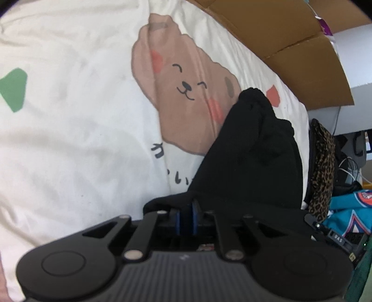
the spot at (274, 137) vs the spot at (261, 52) nearer camera	The spot at (274, 137).
lens-to-printed bear at pixel (186, 93) distance	19.8 cm.
depth order the cream bed cover at pixel (70, 116) vs the cardboard panel at pixel (291, 49) - farther	The cardboard panel.
farther from camera (the leopard-print cloth at pixel (322, 167) vs the black garment at pixel (251, 153))	The leopard-print cloth.
the spot at (69, 61) depth estimate	12.2 cm.
